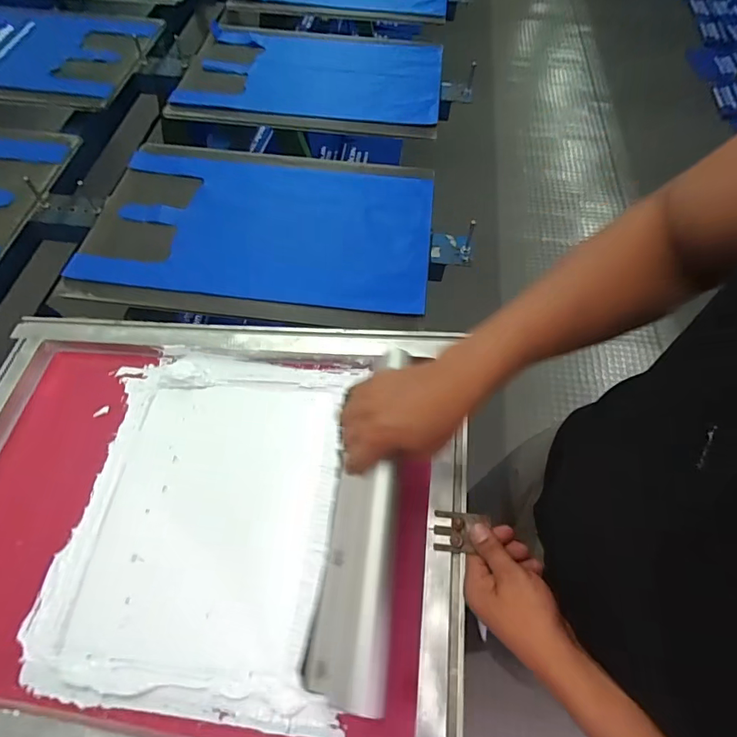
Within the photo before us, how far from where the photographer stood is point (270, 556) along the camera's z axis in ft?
1.569

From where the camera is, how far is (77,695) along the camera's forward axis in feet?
1.380

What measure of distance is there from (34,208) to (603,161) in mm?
2379

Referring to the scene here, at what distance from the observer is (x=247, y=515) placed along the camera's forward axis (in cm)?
50.6

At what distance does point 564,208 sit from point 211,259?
1705 mm

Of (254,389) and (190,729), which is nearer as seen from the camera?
(190,729)

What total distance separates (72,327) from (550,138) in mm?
2360

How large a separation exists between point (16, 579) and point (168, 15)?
1.341 meters

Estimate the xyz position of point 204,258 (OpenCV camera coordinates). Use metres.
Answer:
(-0.285, -0.190, 0.759)

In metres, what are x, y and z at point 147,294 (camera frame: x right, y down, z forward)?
(-0.360, -0.121, 0.713)

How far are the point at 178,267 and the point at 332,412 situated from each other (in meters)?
0.418

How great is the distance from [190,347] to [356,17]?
1147mm

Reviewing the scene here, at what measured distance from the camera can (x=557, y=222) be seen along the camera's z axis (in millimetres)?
1897

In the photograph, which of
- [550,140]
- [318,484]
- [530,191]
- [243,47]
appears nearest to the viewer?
[318,484]

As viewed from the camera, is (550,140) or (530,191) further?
(550,140)

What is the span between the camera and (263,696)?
40.2 cm

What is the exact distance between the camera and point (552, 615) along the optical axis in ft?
1.156

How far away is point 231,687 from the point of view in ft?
1.349

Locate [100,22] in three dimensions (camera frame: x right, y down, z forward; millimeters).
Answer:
(-679, -877, 1108)

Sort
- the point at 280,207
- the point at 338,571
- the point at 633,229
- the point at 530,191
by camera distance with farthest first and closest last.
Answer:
the point at 530,191
the point at 280,207
the point at 338,571
the point at 633,229

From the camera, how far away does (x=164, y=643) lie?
43.7 cm

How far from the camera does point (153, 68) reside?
1070mm
